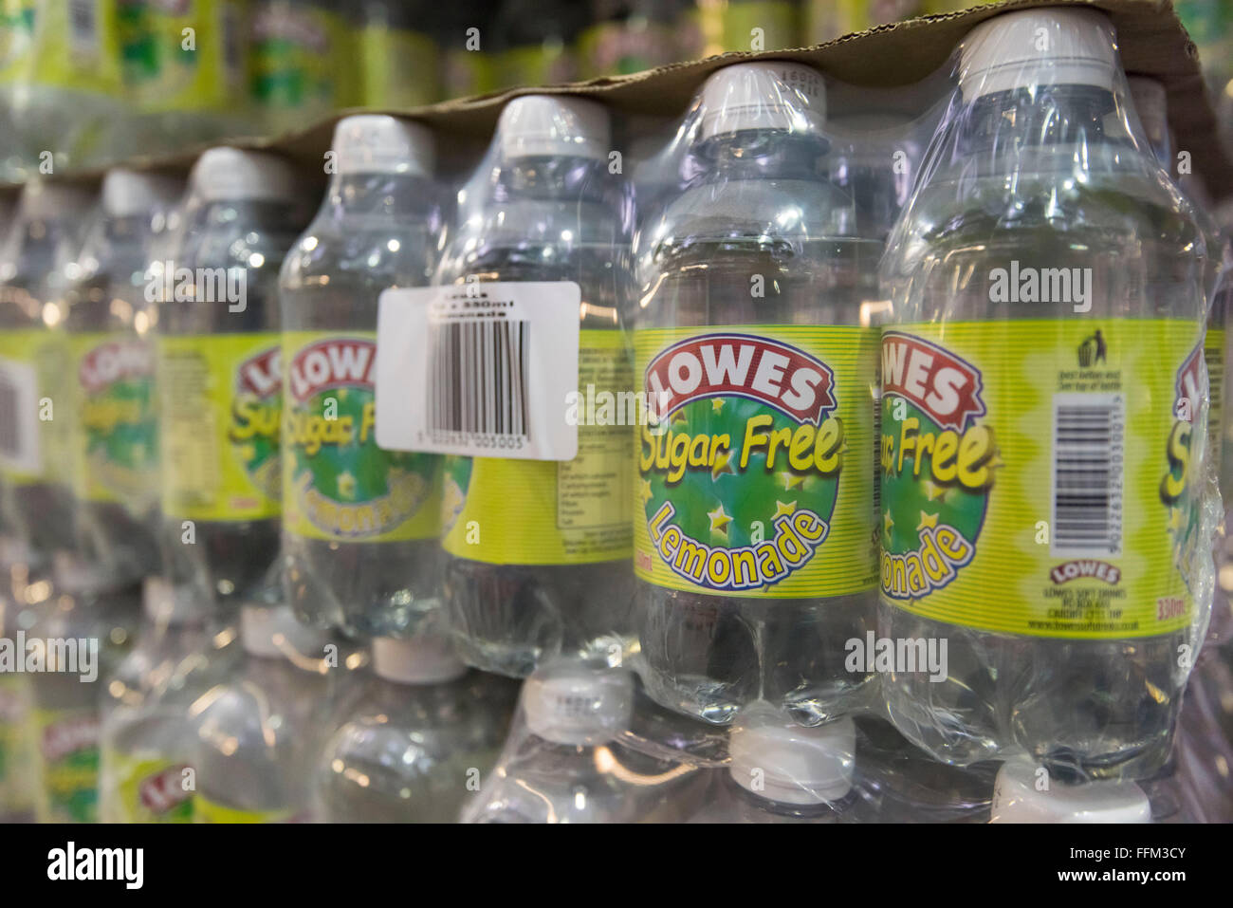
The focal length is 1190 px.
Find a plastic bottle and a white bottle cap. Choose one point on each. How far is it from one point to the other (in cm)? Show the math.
Plastic bottle: pixel (1046, 416), depth ~ 23.2 cm
White bottle cap: pixel (1039, 50), depth ~ 24.5 cm
Gap across the image ~ 7.5 cm
Depth gap = 24.5 - 23.2 = 1.3 cm
Straight-line distance = sqrt(gap across the image**2 + depth gap**2) = sqrt(7.5**2 + 1.3**2) = 7.6 cm
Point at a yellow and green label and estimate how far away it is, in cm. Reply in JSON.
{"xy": [1042, 473], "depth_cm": 23.3}
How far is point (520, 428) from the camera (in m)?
0.292
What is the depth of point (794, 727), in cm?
27.6
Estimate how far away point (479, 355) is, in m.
0.298
